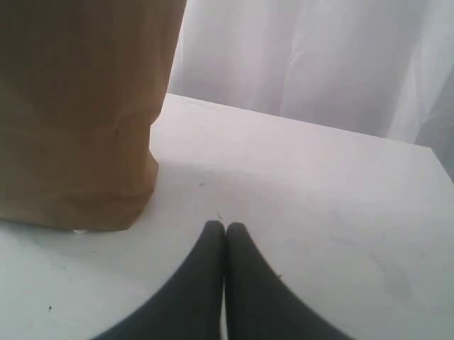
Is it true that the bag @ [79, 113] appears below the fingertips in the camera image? no
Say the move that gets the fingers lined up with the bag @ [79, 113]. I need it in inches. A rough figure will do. 5 in to the left; 0 in up
